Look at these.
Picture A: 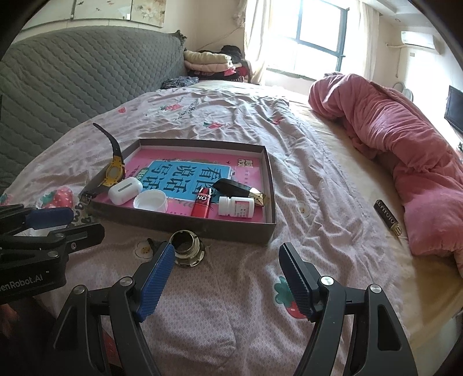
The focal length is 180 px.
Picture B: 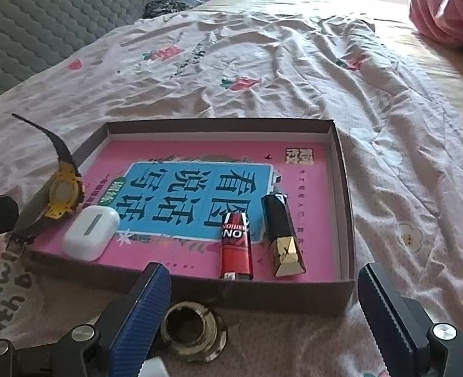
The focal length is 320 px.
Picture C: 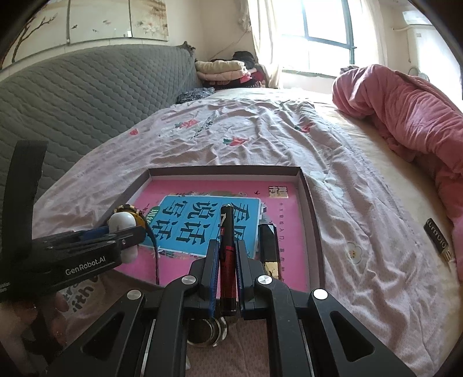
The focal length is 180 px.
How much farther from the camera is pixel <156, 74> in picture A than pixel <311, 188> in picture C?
31.5 inches
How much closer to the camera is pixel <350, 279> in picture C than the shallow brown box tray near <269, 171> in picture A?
5.7 inches
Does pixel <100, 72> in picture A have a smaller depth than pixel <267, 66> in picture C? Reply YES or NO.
YES
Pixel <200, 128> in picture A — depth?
19.8 inches
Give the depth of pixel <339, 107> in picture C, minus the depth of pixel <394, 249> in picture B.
19.9 inches
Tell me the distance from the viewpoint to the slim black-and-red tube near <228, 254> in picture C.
4.5 inches
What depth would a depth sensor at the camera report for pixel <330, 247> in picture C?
7.4 inches
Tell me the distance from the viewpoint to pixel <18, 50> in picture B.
28.0 inches
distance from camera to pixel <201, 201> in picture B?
12.3 inches
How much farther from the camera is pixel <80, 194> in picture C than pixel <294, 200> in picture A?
2.3 inches
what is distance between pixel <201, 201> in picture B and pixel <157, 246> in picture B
2.6 inches
